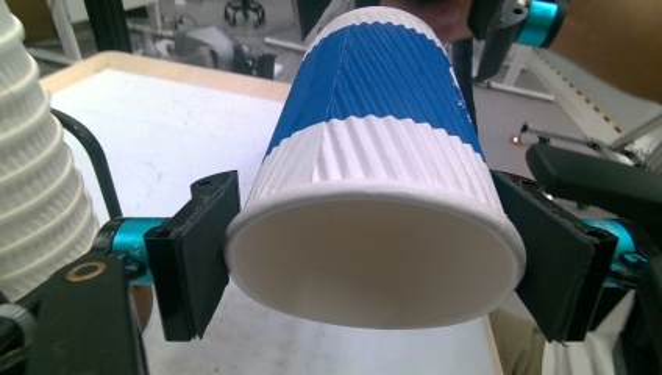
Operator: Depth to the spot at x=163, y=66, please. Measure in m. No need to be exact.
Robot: 0.56
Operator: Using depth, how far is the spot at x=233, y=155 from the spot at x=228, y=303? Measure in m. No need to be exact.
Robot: 0.19
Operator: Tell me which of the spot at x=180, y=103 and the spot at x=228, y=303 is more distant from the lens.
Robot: spot at x=180, y=103
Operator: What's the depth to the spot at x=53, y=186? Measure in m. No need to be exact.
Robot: 0.14
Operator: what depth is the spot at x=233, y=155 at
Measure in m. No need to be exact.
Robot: 0.38
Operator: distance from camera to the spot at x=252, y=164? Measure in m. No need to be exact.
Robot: 0.37
